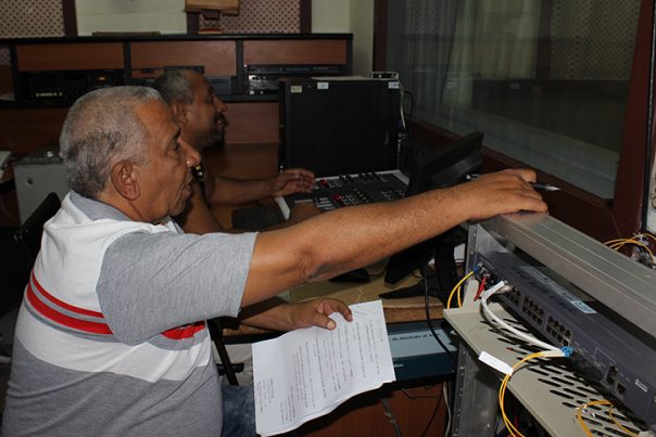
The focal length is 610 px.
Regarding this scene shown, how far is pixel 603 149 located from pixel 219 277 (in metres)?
1.00

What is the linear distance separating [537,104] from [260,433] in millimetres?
1218

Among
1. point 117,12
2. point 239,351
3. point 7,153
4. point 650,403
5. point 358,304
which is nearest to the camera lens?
point 650,403

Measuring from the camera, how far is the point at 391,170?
2.32 meters

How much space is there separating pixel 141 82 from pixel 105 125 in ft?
8.10

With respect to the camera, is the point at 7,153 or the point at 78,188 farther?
the point at 7,153

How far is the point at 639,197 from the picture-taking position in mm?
1144

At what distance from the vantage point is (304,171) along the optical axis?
2.16 metres

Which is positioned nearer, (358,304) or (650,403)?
(650,403)

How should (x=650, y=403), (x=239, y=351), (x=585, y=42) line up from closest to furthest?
1. (x=650, y=403)
2. (x=585, y=42)
3. (x=239, y=351)

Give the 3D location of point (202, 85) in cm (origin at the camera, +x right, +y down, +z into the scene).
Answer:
(-45, -48, 219)

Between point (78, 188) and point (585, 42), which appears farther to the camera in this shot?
point (585, 42)

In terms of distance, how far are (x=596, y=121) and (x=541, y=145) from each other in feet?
0.75

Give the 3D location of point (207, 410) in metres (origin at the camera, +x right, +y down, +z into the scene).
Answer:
(-0.22, 0.35, 1.10)

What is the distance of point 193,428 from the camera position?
1.07 meters

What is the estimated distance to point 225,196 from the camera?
2.54 meters

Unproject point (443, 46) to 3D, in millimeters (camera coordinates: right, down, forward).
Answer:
(466, -696, 2478)

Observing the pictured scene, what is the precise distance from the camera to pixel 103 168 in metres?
1.03

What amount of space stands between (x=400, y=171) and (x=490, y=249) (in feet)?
3.98

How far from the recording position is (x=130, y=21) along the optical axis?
3.99 meters

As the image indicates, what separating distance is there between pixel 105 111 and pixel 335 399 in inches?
25.6

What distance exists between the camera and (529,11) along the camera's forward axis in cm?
182

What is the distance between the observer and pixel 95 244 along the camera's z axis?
0.94 m
